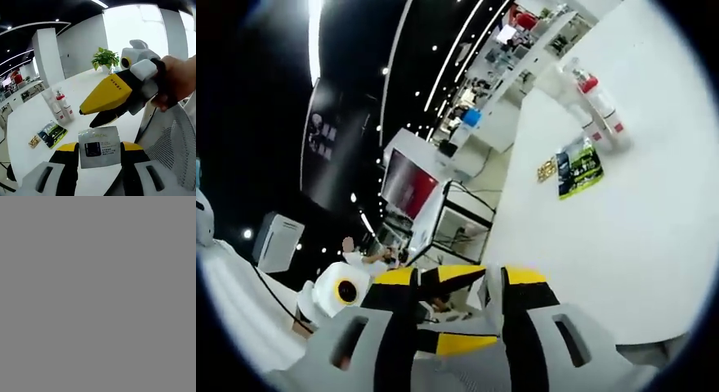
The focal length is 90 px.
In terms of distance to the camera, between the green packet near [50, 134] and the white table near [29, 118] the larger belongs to the white table.
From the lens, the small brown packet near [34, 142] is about 278 mm away.
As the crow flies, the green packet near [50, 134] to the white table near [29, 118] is 308 mm.
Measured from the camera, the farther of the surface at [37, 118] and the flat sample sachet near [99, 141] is the surface at [37, 118].
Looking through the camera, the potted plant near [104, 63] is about 1058 mm away.
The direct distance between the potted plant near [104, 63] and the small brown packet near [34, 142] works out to 1081 mm.
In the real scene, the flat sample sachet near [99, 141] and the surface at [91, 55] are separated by 2890 mm, point to point.
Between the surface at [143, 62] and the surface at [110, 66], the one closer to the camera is the surface at [143, 62].
